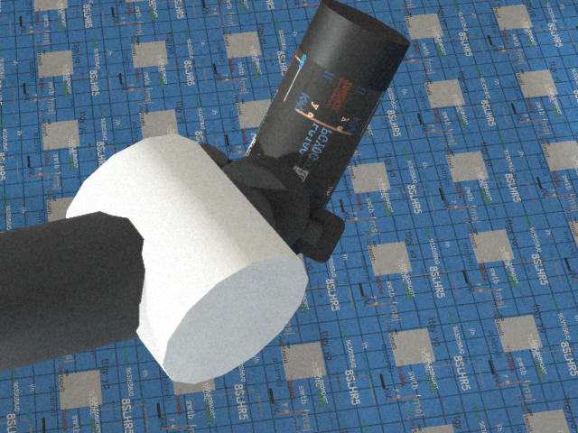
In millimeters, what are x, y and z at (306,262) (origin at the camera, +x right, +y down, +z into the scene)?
(29, 76, 2257)

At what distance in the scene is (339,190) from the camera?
234.9 centimetres

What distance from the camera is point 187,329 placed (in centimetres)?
79.9

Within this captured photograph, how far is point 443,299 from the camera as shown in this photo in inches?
87.25

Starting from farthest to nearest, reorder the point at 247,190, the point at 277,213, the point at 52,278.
1. the point at 277,213
2. the point at 247,190
3. the point at 52,278

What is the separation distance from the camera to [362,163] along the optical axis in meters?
2.387

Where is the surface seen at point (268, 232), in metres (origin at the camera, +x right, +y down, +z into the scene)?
(-0.012, 0.010, 0.829)

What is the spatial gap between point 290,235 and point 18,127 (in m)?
1.531

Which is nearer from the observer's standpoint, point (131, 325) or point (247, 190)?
point (131, 325)

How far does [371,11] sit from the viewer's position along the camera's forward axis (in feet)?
8.588

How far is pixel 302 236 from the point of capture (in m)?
1.023

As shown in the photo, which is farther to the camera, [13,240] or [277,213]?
[277,213]

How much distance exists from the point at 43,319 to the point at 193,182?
124 millimetres

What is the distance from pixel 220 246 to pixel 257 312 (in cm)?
6.1

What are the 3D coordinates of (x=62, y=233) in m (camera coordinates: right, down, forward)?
(-0.134, 0.010, 0.805)

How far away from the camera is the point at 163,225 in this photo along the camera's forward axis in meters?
0.810

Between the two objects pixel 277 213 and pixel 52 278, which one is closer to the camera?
pixel 52 278

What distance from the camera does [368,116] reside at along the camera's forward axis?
41.02 inches

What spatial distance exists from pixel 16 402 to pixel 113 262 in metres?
1.349

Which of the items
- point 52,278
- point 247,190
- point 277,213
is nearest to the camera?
point 52,278

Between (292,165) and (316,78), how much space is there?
0.070 metres

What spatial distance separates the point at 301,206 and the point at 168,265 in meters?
0.211

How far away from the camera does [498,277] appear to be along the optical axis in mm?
2245
